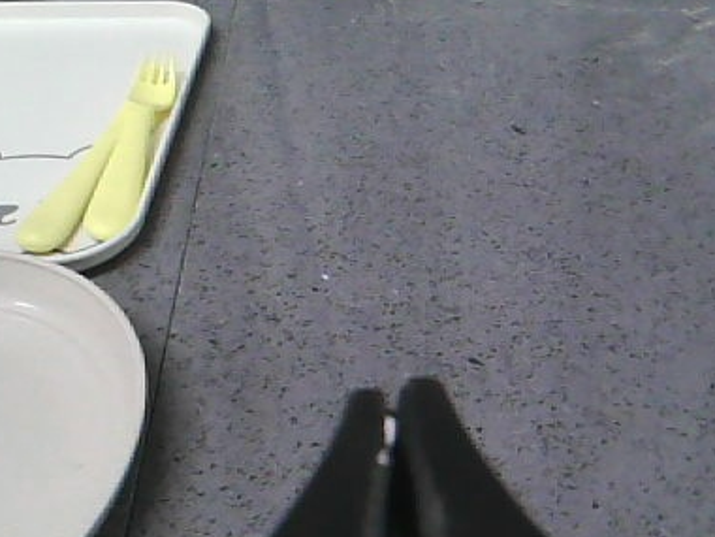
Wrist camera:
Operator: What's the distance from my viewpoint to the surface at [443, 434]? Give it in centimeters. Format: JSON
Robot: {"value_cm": 9.9}
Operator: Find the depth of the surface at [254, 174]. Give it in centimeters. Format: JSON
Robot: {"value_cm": 47.5}
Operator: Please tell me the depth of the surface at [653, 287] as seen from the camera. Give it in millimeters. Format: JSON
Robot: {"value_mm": 397}
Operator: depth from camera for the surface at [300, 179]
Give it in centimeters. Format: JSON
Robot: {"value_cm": 46.9}
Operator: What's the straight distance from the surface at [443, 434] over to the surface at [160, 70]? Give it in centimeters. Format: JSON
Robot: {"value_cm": 47.1}
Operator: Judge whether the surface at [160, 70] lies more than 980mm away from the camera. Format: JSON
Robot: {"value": false}
